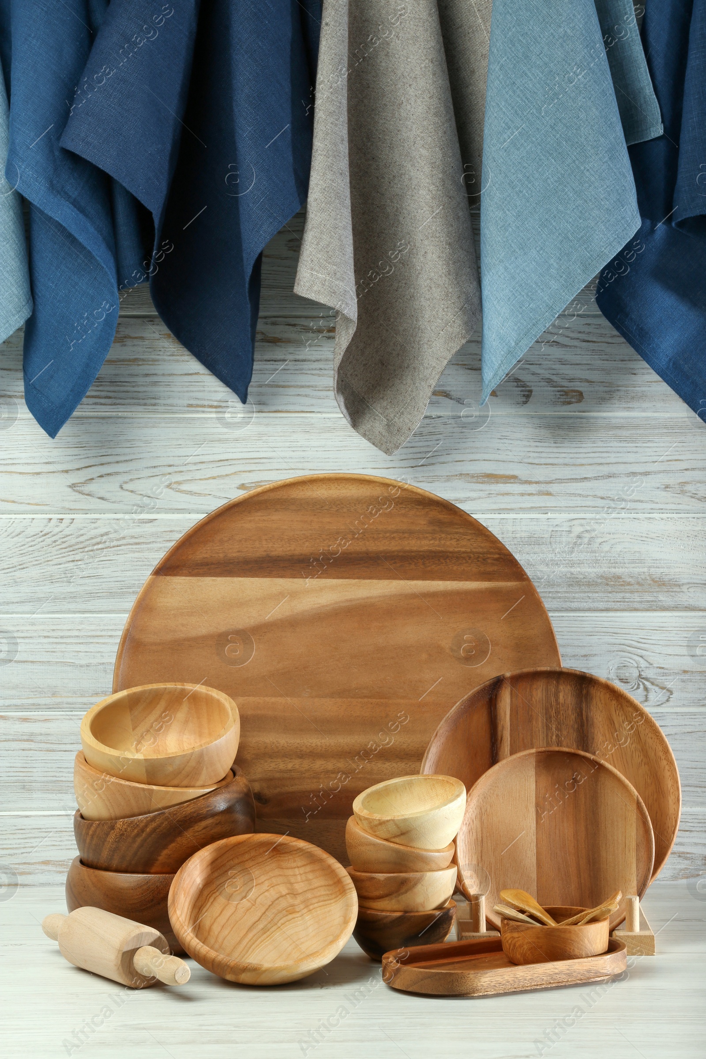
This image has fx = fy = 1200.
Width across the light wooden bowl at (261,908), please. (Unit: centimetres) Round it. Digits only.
15
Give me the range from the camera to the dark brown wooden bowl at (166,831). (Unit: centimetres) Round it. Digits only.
97
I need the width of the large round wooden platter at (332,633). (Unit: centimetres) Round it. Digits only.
38
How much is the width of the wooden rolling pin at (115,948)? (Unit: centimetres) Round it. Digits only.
5
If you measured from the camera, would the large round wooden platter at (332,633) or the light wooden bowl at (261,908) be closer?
light wooden bowl
